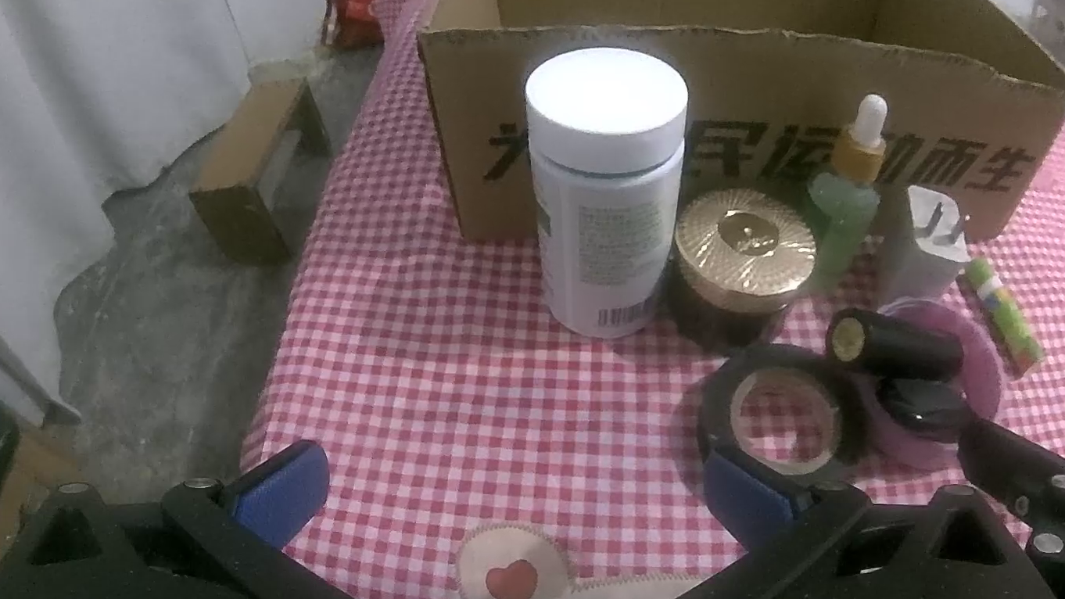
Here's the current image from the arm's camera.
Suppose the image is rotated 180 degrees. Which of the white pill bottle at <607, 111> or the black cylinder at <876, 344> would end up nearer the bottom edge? the white pill bottle
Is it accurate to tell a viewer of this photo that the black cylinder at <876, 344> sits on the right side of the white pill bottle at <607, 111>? yes
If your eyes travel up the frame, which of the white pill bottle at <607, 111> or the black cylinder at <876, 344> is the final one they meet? the white pill bottle
